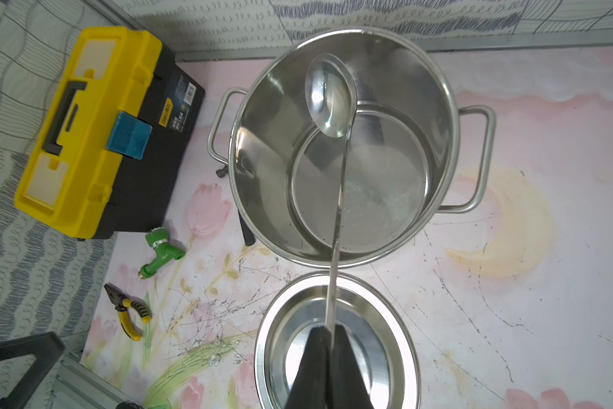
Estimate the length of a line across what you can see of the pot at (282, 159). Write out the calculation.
Real span ≈ 25.9 cm
Edges: (236, 205), (451, 92)
Span in the image = sqrt((451 - 236)^2 + (205 - 92)^2) = 243 px
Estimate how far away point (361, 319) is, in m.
0.383
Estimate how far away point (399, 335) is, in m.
0.368
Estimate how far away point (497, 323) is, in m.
0.336
